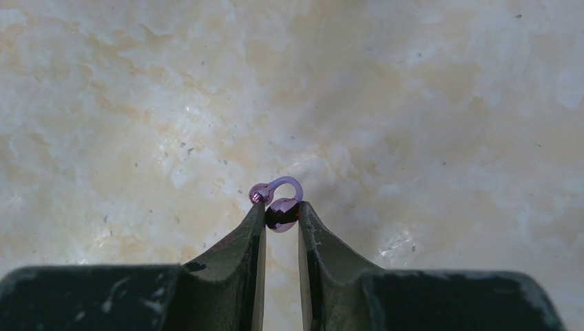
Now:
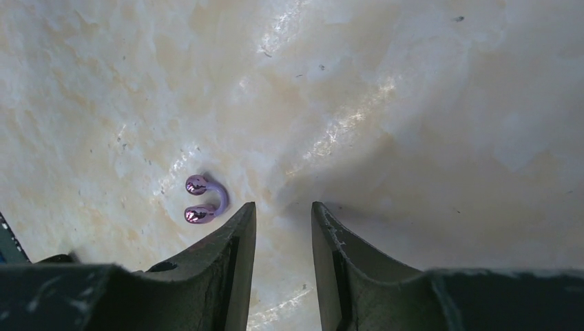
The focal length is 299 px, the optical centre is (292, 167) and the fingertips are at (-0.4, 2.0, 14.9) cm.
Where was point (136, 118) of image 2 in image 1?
[212, 119]
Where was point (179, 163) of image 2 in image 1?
[267, 156]
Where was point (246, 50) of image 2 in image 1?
[350, 47]
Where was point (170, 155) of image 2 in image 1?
[255, 150]
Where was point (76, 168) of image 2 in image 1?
[107, 190]
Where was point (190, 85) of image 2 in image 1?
[285, 80]
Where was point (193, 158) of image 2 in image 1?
[285, 147]
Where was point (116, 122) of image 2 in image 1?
[181, 127]
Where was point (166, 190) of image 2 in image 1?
[245, 188]
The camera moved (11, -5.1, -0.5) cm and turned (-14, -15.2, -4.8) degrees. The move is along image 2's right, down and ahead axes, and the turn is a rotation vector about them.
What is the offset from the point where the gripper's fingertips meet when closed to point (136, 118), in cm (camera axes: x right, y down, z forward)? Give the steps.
Same point in image 1: (212, 119)
Lens distortion: small
Corrected for the turn = (212, 119) rotated by (14, 15.2, 4.8) degrees = (298, 39)
Parallax in x = 298 - 136 = 162 px
Pixels from centre = 298 - 292 = 6 px
Depth = (focal length * move right - pixels from centre * move ahead) / parallax = (299 * 11 - 6 * (-0.5)) / 162 = (3289 - (-3)) / 162 = 3292 / 162 = 20.3 cm
Right of the camera = (x - centre x) * depth / focal length = (136 - 292) * 20.3 / 299 = -10.6 cm
Down from the camera = (y - centre y) * depth / focal length = (118 - 167) * 20.3 / 299 = -3.3 cm
Offset = (right, down, depth) - fingertips = (-10.6, -3.3, 20.3) - (-0.4, 2.0, 14.9) = (-10.2, -5.3, 5.4) cm
Would closing now pinch that exact spot? no
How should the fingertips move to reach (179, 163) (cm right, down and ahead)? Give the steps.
Same point in image 1: (267, 156)
Lens distortion: small
Corrected for the turn = (267, 156) rotated by (14, 15.2, 4.8) degrees = (352, 81)
Parallax in x = 352 - 179 = 173 px
Pixels from centre = 352 - 292 = 60 px
Depth = (focal length * move right - pixels from centre * move ahead) / parallax = (299 * 11 - 60 * (-0.5)) / 173 = (3289 - (-30)) / 173 = 3319 / 173 = 19.2 cm
Right of the camera = (x - centre x) * depth / focal length = (179 - 292) * 19.2 / 299 = -7.3 cm
Down from the camera = (y - centre y) * depth / focal length = (163 - 167) * 19.2 / 299 = -0.3 cm
Offset = (right, down, depth) - fingertips = (-7.3, -0.3, 19.2) - (-0.4, 2.0, 14.9) = (-6.9, -2.3, 4.3) cm
Would closing now pinch that exact spot? no
